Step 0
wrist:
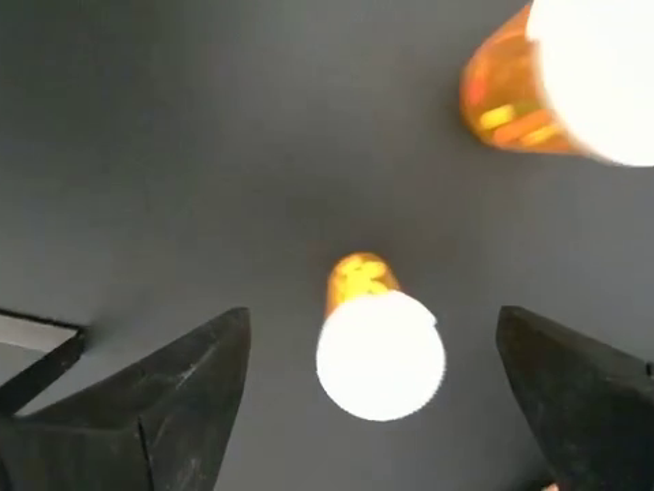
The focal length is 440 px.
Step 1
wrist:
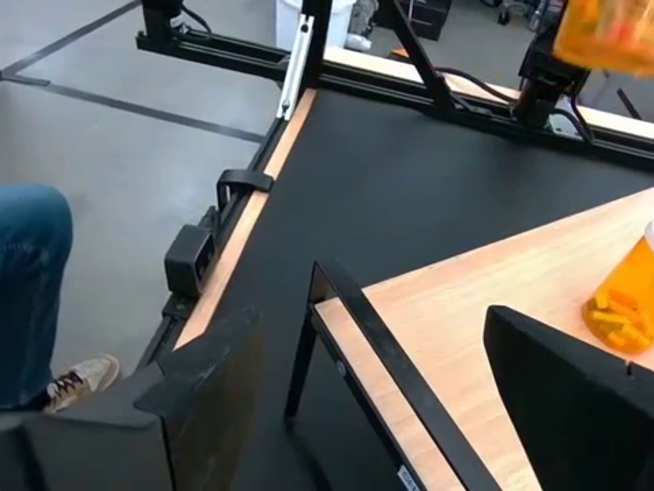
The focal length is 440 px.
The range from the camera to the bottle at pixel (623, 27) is 137 mm.
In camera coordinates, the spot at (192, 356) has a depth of 76 mm.
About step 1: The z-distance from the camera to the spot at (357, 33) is 2797 mm.
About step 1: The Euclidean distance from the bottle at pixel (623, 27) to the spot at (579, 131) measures 623 mm.
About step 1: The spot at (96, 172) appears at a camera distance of 1774 mm.
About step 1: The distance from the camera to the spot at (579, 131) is 673 mm.
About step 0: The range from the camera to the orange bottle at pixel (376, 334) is 89 mm.
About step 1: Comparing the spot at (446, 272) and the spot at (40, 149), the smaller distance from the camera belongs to the spot at (446, 272).
